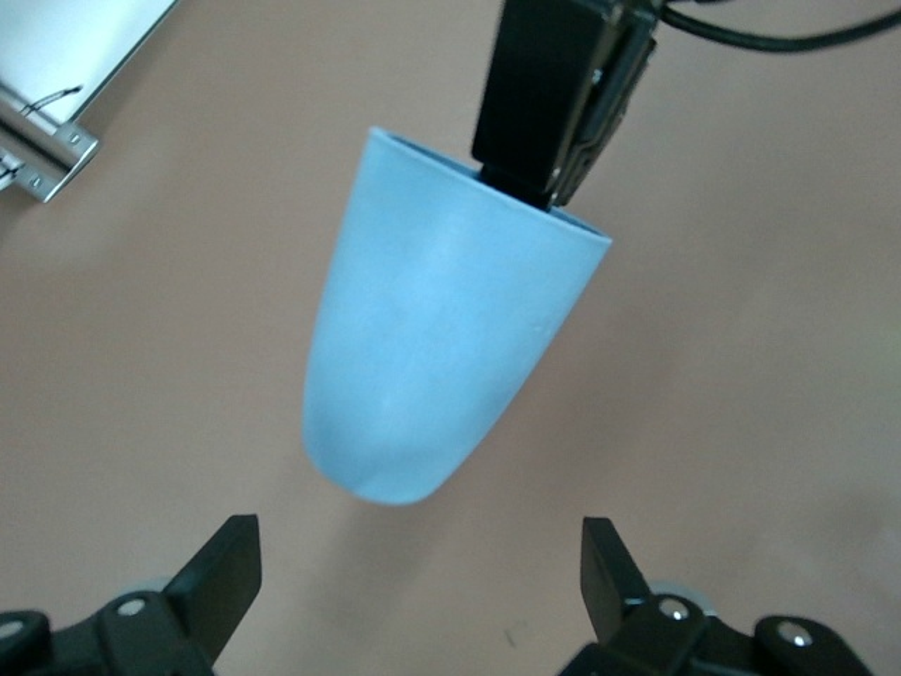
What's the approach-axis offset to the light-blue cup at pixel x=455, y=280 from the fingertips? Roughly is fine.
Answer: About 5 cm along the axis.
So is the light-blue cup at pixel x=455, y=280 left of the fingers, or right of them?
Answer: Confirmed: right.
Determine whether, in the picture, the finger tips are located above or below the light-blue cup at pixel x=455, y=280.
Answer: The finger tips appear below the light-blue cup at pixel x=455, y=280 in the picture.
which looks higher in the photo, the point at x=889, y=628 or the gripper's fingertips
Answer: The gripper's fingertips are higher in the photo.
